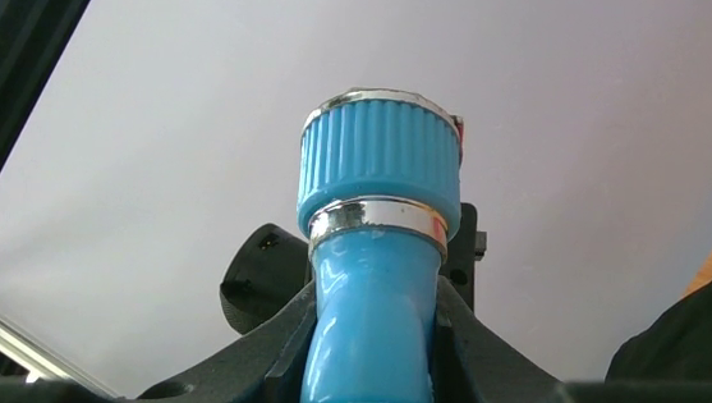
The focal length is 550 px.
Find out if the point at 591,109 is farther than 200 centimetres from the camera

No.

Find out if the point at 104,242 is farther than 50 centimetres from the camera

Yes.

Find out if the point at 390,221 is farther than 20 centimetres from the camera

No.

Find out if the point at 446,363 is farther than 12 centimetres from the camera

No.

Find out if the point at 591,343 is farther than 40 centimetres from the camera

Yes.

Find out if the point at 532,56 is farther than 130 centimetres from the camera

No.

